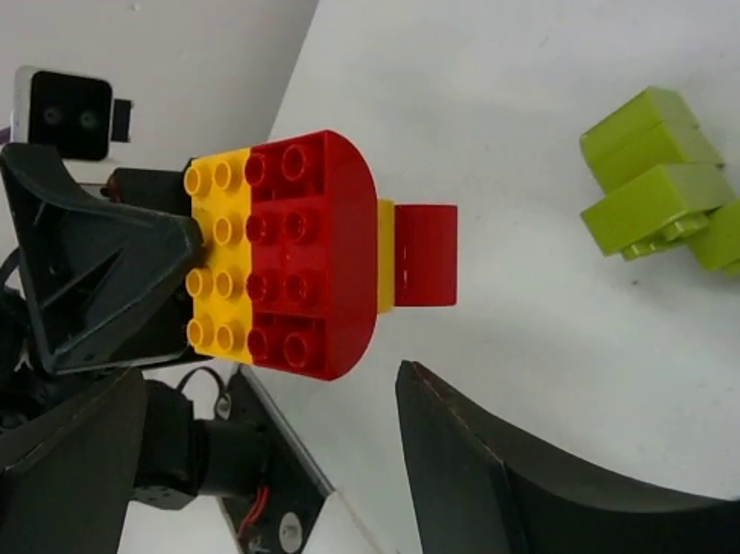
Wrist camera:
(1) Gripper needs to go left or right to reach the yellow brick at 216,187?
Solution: Left
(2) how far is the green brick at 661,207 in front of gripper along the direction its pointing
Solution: 7.2 centimetres
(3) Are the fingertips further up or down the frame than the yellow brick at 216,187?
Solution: Down
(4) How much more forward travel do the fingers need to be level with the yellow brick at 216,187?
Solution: 6.1 centimetres
